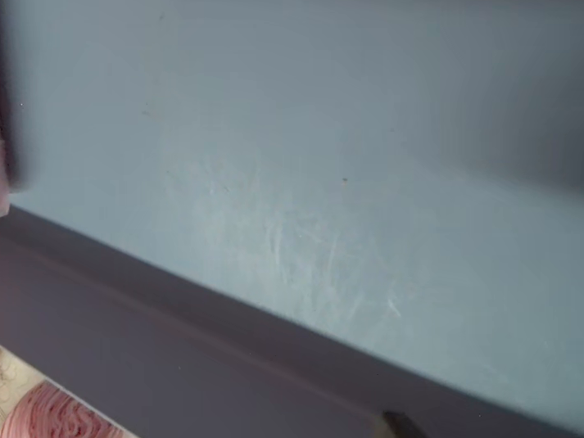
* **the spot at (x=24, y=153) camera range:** 21.2 centimeters.
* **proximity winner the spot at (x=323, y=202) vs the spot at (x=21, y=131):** The spot at (x=323, y=202).
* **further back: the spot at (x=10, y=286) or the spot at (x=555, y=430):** The spot at (x=10, y=286).
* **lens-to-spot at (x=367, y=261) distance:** 16.1 centimeters.
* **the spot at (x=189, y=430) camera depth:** 16.6 centimeters.
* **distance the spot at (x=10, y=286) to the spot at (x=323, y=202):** 13.6 centimeters.
